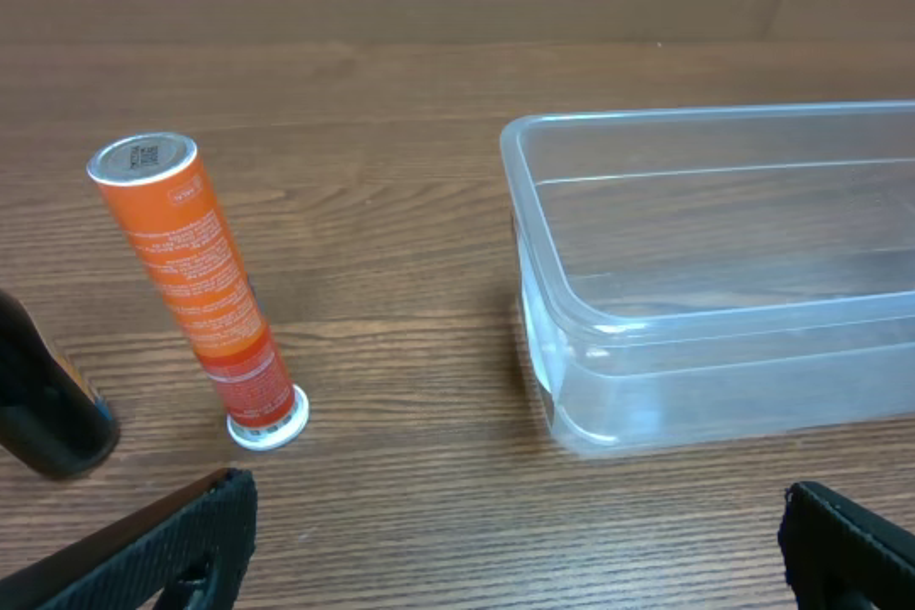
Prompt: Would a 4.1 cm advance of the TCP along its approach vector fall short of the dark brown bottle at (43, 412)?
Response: Yes.

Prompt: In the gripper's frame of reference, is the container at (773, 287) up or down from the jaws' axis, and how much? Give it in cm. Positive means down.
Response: 6.0

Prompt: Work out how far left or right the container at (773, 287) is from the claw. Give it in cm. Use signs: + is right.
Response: 15.1

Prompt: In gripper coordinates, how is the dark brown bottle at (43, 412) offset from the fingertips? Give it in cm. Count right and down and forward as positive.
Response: (-17.5, 5.1, 9.2)

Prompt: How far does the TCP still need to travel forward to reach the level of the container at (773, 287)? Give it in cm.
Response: 22.6

